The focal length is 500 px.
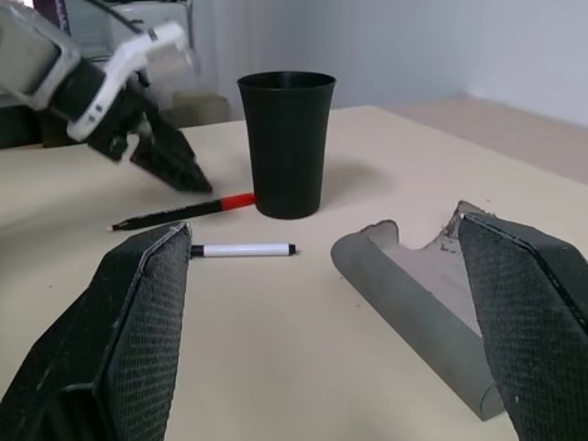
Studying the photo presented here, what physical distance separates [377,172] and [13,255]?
0.349 m

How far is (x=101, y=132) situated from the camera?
0.393 m

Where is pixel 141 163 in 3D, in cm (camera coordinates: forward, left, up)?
(42.6, 13.2, 4.9)

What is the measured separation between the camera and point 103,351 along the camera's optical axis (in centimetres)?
6.0

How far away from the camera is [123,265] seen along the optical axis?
7.4 centimetres

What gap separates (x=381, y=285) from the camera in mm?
303

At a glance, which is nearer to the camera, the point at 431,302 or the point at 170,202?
the point at 431,302

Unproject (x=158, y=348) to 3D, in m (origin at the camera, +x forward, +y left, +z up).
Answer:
(0.077, 0.021, -0.020)

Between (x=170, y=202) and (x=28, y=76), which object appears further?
(x=170, y=202)

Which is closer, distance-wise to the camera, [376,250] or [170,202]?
[376,250]

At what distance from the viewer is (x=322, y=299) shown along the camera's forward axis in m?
0.327

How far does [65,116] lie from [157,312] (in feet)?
1.167

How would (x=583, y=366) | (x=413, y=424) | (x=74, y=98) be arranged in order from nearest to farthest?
(x=583, y=366), (x=413, y=424), (x=74, y=98)

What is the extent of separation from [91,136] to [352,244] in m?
0.226

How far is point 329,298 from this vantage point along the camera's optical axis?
32.6 cm

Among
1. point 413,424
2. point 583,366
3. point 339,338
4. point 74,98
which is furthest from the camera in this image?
point 74,98

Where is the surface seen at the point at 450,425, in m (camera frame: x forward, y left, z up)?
(0.236, -0.073, -0.095)

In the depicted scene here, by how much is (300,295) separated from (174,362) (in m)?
0.246

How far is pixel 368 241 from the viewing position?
32.8 centimetres

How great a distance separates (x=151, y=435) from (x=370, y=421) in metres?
0.185

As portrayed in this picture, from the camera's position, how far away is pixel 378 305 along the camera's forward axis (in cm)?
30.5

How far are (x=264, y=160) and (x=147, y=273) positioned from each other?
0.337 meters

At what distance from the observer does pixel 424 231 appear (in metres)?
0.406
